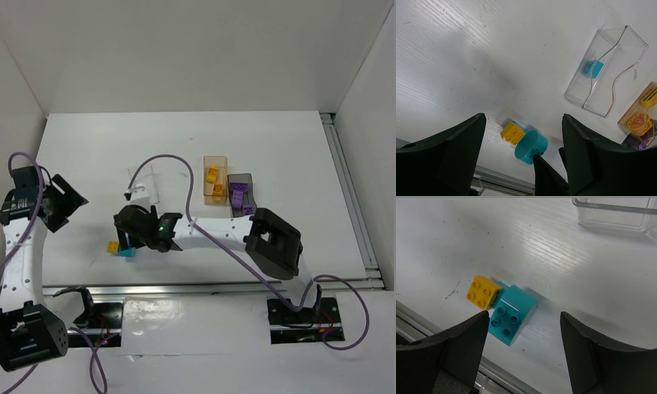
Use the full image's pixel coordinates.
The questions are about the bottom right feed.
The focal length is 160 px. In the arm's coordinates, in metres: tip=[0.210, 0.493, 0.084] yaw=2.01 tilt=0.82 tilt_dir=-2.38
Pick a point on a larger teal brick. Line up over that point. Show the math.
Larger teal brick: at (512, 318)
Going straight down, the gripper lands at: (526, 313)
Gap right in the picture ≈ -0.014 m
Gap up in the picture ≈ -0.006 m
Picture right, in the arm's axes = (cos(yaw), sin(yaw)) = (cos(2.01), sin(2.01)) = (-0.425, 0.905)
Picture up, in the arm's axes = (-sin(yaw), cos(yaw)) = (-0.905, -0.425)
Move = gap right · picture right + gap up · picture up = -0.014 · (-0.425, 0.905) + (-0.006) · (-0.905, -0.425) = (0.011, -0.010) m
Target = tip + move = (0.210, 0.493) + (0.011, -0.010) = (0.221, 0.483) m
Distance to move = √(0.011² + (-0.010)²) = 0.015 m
Lined up before moving (within 0.02 m)? 0.015 < 0.02, so yes
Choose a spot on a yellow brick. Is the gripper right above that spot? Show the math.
Yellow brick: at (482, 292)
Going straight down, the gripper lands at: (526, 313)
Gap right in the picture ≈ -0.057 m
Gap up in the picture ≈ 0.017 m
Picture right, in the arm's axes = (cos(yaw), sin(yaw)) = (cos(2.01), sin(2.01)) = (-0.425, 0.905)
Picture up, in the arm's axes = (-sin(yaw), cos(yaw)) = (-0.905, -0.425)
Move = gap right · picture right + gap up · picture up = -0.057 · (-0.425, 0.905) + 0.017 · (-0.905, -0.425) = (0.009, -0.059) m
Target = tip + move = (0.210, 0.493) + (0.009, -0.059) = (0.219, 0.434) m
Distance to move = √(0.009² + (-0.059)²) = 0.060 m
Lined up (within 0.02 m)? 0.060 ≥ 0.02, so no
